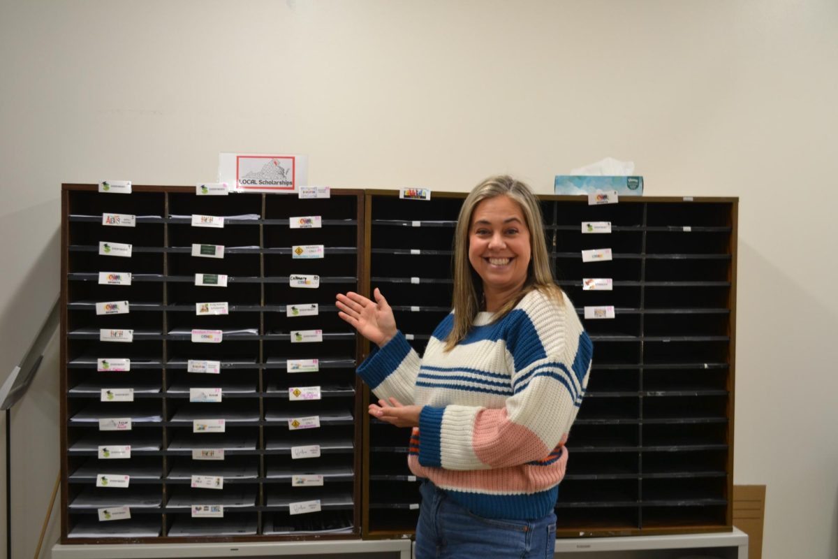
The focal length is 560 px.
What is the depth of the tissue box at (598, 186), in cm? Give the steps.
Endpoints: (554, 185), (643, 185)
Real span ~ 31.9 cm
Span in the image = 643 - 554 = 89 px
Distance from the camera = focal length * real span / span in the image = 560 * 31.9 / 89 = 200.7 cm
